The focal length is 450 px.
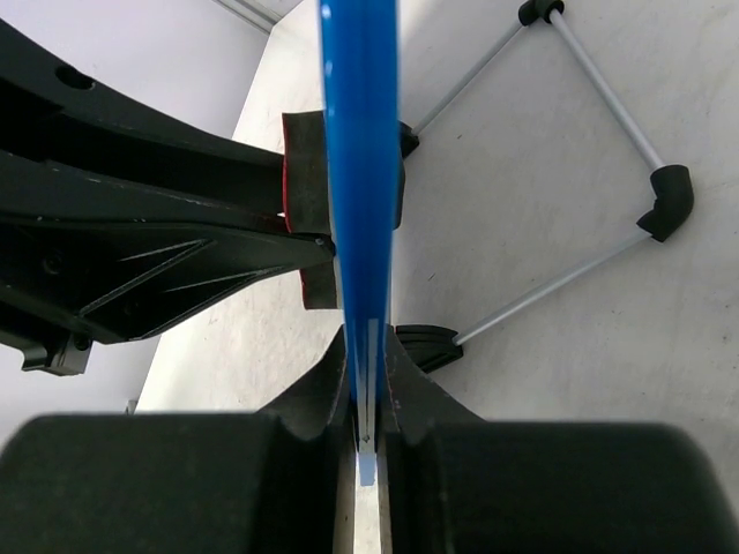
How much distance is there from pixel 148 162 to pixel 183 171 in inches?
0.40

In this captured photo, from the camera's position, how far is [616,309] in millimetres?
159

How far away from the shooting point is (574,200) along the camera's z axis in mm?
185

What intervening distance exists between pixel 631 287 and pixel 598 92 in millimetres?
89

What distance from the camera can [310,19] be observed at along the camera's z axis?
0.58 m

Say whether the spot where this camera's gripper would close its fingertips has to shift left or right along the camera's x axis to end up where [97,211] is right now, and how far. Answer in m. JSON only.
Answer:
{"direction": "left", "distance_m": 0.070}

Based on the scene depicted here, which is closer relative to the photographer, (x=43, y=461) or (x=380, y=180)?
(x=43, y=461)

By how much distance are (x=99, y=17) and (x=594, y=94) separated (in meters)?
0.76

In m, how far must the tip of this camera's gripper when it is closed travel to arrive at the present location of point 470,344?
0.08

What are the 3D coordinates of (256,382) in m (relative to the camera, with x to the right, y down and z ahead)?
(-0.099, 0.087, 0.392)

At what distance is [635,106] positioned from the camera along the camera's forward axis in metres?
0.17

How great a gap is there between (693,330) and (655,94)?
93mm

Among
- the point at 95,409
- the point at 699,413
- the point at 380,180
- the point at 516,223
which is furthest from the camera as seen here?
the point at 95,409

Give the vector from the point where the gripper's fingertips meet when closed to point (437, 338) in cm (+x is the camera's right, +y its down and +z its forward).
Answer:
(3.2, 0.8, 6.0)

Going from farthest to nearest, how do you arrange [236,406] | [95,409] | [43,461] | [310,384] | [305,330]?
[95,409] > [236,406] > [305,330] > [310,384] > [43,461]

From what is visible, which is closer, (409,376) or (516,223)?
(409,376)

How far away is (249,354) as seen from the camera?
1.383 feet

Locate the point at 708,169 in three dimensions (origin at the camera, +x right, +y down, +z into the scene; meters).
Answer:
(0.112, -0.038, 0.148)

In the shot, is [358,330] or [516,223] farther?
[516,223]

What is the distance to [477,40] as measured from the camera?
0.27 m

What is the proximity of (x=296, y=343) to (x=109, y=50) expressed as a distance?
62.3 cm

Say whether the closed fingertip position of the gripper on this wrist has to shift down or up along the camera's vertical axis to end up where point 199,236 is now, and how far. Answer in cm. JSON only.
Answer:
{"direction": "up", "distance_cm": 3.1}

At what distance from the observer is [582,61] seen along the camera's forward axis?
0.20 m

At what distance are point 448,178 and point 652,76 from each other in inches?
4.22

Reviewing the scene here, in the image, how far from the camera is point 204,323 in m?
0.57

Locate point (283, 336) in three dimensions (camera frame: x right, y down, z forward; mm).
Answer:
(-72, 44, 374)

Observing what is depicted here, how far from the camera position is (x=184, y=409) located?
53.9 centimetres
